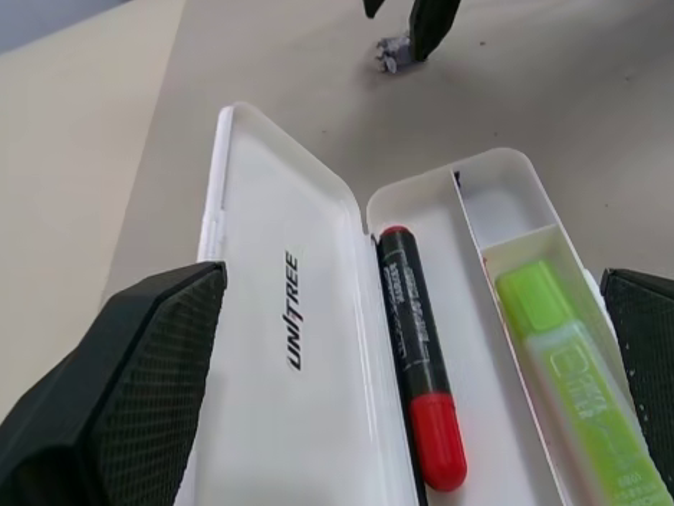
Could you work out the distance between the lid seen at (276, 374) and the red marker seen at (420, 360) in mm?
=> 70 mm.
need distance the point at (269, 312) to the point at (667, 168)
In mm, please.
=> 196 mm.
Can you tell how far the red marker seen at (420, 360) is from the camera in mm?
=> 215 mm.
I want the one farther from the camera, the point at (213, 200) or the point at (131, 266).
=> The point at (131, 266).
